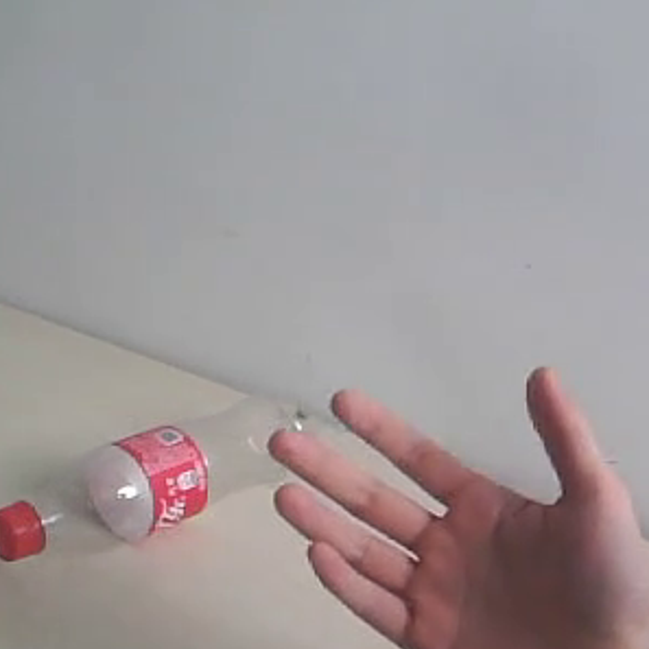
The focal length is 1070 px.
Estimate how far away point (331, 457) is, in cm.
44.1
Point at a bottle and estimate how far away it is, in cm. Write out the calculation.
Pixel: (145, 481)
Edges: (131, 436), (165, 530)
Span in pixels = √((165 − 131)² + (530 − 436)²) = 100 px
Actual span ≈ 6.0 cm
Depth = focal length × actual span ÷ span in pixels = 1070 × 6.0 ÷ 100 = 64.2 cm
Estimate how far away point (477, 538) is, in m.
0.407
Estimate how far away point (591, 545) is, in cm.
36.5
